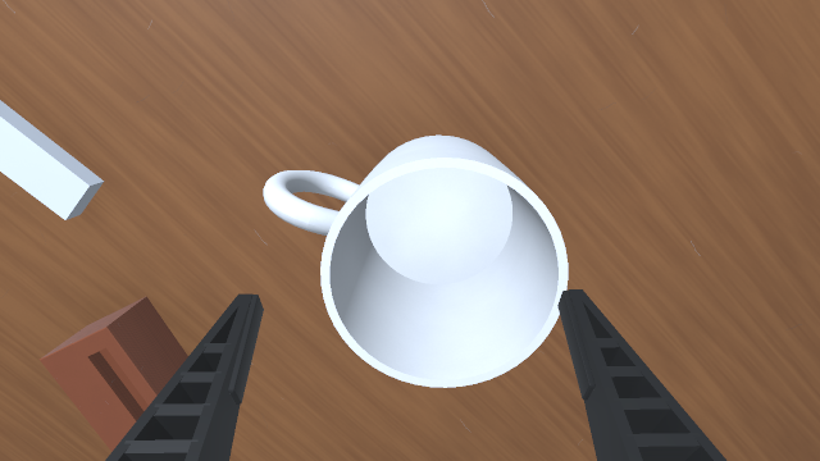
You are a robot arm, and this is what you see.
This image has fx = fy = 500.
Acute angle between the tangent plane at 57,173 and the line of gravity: 90°
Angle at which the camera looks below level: 73°
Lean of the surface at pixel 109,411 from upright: 90°
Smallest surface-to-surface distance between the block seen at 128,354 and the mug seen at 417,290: 11.7cm
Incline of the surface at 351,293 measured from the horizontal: 89°
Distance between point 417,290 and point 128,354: 14.9cm
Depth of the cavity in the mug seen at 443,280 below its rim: 8.5cm
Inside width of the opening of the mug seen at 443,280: 7.9cm
